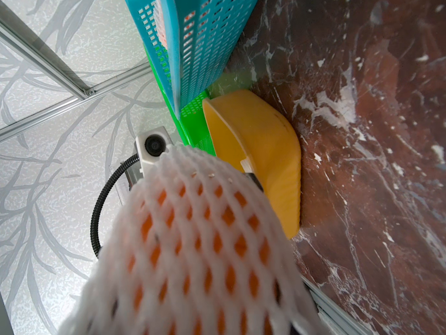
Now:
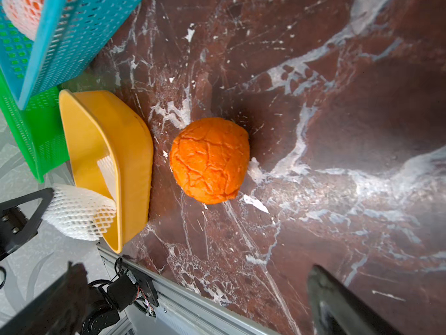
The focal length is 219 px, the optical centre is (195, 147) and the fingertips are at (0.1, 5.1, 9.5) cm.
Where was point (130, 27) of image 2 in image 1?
[261, 11]
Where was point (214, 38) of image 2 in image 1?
out of view
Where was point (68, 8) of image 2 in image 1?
[189, 26]
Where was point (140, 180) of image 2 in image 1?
[287, 187]
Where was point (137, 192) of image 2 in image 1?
[284, 199]
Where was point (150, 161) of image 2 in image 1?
[297, 165]
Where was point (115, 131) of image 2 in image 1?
[251, 136]
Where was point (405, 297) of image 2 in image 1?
out of view
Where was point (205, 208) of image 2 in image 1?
[389, 239]
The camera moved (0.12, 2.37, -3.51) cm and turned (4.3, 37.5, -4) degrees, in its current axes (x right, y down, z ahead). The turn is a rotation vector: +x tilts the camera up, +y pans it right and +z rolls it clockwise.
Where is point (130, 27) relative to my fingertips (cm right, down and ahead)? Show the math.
Match in image 1: (261, 11)
Lens distortion: small
Without the rotation = (261, 11) rotated by (-4.3, -37.5, 4) degrees = (121, 31)
Disparity in x = 121 − 130 = -9 px, too small to triangulate
Depth by eye ≈ 25.6 cm
Right of the camera ≈ -7.6 cm
Down from the camera ≈ -13.1 cm
From the fingertips = (right, down, depth) − fingertips = (-7.6, -13.1, 25.6) − (0.1, 5.1, 9.5) = (-7.7, -18.2, 16.1) cm
Between the fingers? no
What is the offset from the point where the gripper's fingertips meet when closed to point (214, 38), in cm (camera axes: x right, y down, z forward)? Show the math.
Match in image 1: out of view, so can't triangulate
Depth by eye ≈ 18.2 cm
Right of the camera ≈ 1.7 cm
Down from the camera ≈ -8.4 cm
From the fingertips = (right, down, depth) − fingertips = (1.7, -8.4, 18.2) − (0.1, 5.1, 9.5) = (1.6, -13.5, 8.7) cm
Between the fingers? no
